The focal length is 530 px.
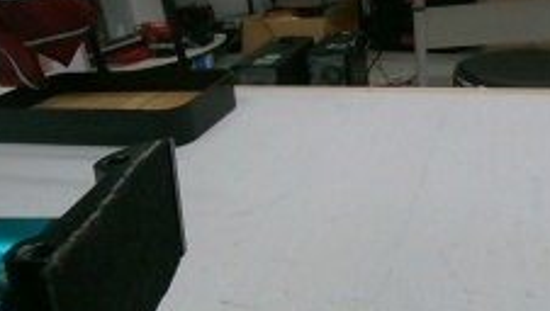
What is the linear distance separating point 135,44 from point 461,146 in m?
2.996

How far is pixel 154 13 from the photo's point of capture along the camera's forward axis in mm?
3268

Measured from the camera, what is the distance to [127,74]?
1.670ft

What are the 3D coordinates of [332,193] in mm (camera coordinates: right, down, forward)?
(33, 21, 300)

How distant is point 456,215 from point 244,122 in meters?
0.208

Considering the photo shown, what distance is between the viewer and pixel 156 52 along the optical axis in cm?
314.3

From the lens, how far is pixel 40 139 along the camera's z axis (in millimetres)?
443

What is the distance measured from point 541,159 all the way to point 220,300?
7.85 inches

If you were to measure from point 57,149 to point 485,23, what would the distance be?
1.716 m

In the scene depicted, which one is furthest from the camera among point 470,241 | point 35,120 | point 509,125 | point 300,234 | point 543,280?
point 35,120

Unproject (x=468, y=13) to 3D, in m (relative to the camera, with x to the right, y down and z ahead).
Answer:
(0.685, -0.505, 1.796)

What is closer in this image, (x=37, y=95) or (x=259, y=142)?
(x=259, y=142)

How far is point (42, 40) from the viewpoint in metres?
0.463

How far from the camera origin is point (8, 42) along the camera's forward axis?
18.27 inches

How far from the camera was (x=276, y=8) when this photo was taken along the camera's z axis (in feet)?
10.233

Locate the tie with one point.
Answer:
(8, 1)

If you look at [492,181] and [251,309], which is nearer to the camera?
[251,309]

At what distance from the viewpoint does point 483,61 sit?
1.195m
